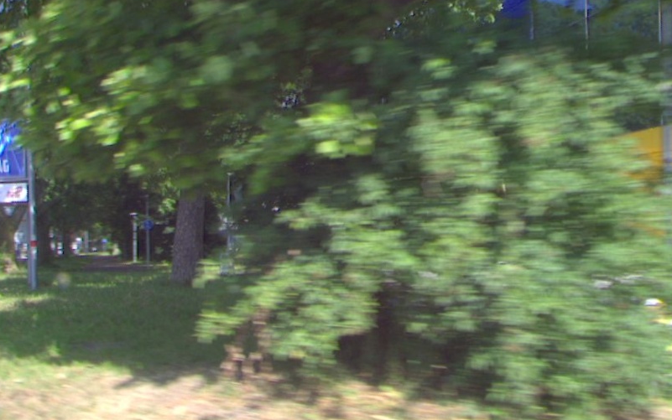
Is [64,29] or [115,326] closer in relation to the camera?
[64,29]

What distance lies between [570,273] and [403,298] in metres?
1.18

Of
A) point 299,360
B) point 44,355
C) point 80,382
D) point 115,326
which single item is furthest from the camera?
point 115,326

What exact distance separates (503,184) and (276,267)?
5.82 ft

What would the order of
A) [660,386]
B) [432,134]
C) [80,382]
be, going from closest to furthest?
1. [432,134]
2. [660,386]
3. [80,382]

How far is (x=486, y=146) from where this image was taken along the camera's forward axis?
545 centimetres

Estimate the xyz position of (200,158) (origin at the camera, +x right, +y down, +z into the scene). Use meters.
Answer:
(-1.10, -0.41, 6.70)

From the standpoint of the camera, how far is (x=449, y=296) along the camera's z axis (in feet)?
17.7

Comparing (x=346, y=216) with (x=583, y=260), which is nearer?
(x=346, y=216)

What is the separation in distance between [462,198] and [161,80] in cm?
238

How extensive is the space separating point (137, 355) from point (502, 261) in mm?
4909

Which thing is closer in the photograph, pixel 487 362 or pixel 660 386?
pixel 487 362

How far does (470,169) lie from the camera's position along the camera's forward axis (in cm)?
528

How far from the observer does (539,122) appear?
5.00m

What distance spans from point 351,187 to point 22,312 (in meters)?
10.3

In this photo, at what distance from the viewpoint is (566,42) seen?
645 centimetres

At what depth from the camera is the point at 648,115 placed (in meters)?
6.55

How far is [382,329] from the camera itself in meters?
7.41

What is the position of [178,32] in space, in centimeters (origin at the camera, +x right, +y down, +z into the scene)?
(-121, -131, 634)

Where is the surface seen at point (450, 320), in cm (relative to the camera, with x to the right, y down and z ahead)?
(82, 77, 592)

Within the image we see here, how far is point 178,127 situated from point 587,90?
297 cm

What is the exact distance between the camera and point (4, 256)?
31.9 m

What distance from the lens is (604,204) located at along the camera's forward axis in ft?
18.4
